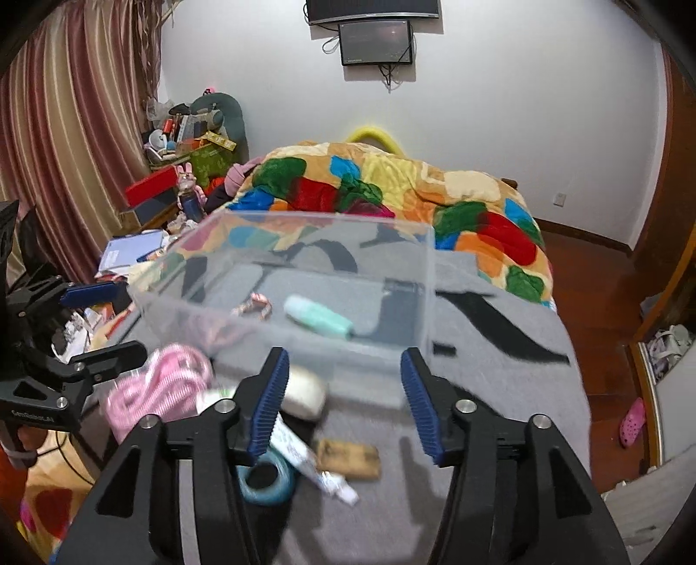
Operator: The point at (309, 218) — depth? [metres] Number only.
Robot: 0.278
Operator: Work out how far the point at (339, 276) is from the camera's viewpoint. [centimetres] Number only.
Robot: 31.3
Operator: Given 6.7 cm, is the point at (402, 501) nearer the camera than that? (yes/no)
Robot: no
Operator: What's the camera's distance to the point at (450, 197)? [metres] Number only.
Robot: 0.679
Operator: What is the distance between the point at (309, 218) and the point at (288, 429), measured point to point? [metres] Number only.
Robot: 0.206
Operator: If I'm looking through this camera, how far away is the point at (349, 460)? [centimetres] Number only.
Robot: 14.2
